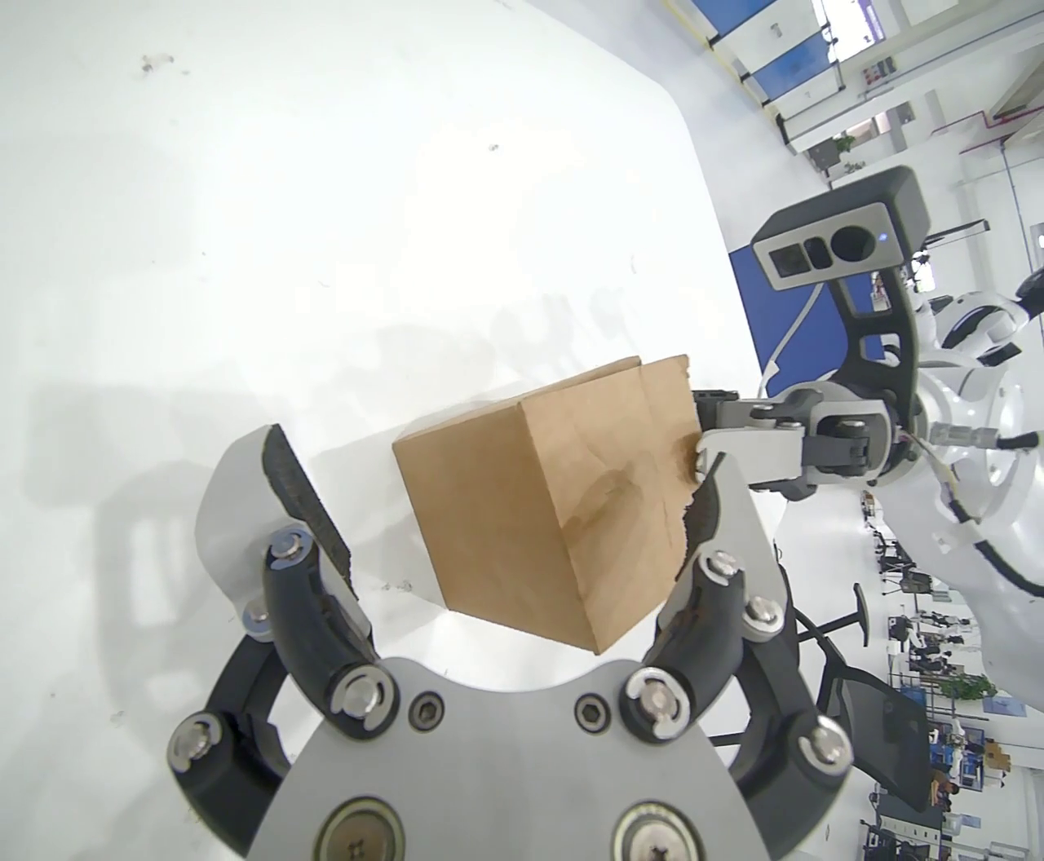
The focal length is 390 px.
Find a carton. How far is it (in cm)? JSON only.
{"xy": [556, 505], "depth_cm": 11.4}
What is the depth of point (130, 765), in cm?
10.0
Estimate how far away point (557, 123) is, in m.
0.297
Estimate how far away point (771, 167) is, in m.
4.185
